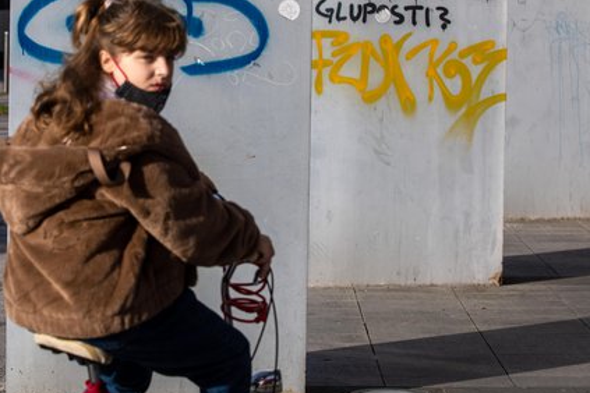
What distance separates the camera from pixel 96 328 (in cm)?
424

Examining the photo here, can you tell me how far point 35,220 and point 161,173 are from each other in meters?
0.34

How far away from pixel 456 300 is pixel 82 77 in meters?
5.96

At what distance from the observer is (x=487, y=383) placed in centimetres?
782

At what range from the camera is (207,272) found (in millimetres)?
7149

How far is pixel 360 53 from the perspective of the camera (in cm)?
1038

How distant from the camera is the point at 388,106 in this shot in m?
10.4

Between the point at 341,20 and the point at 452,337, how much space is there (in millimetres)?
2419

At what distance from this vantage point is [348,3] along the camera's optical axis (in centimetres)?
1036

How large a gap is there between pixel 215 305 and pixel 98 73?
2.96m

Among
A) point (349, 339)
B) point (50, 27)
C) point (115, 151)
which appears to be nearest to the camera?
point (115, 151)

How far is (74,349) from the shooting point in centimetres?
433

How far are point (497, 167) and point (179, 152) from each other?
6.17m

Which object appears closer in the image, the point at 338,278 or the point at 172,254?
the point at 172,254

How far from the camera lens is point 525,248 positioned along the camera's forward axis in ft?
39.6

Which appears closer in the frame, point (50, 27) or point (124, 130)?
point (124, 130)

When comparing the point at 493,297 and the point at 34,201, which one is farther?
the point at 493,297

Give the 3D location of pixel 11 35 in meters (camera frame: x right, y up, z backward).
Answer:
(-1.22, 0.69, -7.08)

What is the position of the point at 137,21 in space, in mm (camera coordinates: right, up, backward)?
(-412, 458, -4325)

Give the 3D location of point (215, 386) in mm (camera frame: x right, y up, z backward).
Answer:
(-218, -522, -4554)

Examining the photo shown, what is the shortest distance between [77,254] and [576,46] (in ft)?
31.0

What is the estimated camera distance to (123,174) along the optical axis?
4170 mm

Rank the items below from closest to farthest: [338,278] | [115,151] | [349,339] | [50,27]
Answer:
[115,151] < [50,27] < [349,339] < [338,278]
